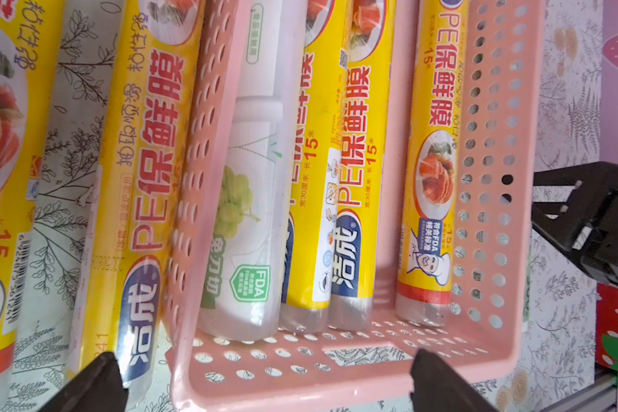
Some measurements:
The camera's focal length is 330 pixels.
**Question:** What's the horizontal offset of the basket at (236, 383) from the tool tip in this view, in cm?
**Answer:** Left 1.6 centimeters.

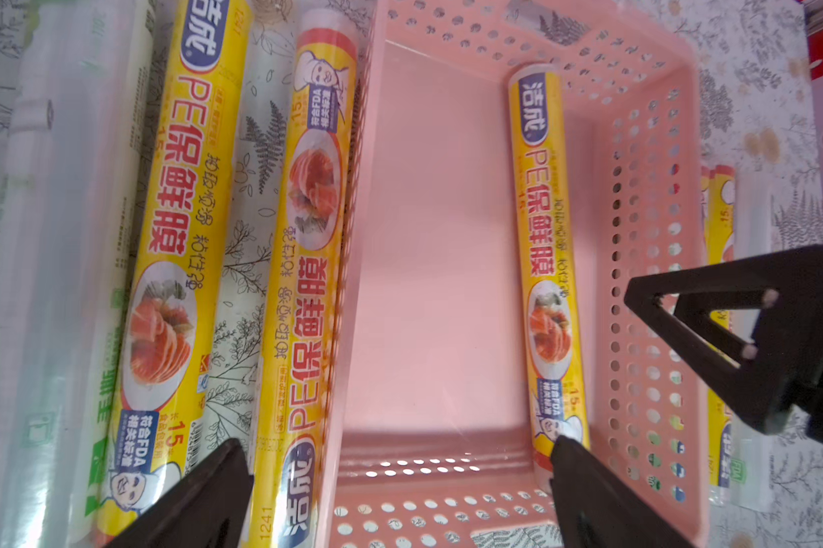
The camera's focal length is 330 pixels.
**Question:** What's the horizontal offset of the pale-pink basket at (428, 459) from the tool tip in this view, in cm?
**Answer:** Right 1.6 centimeters.

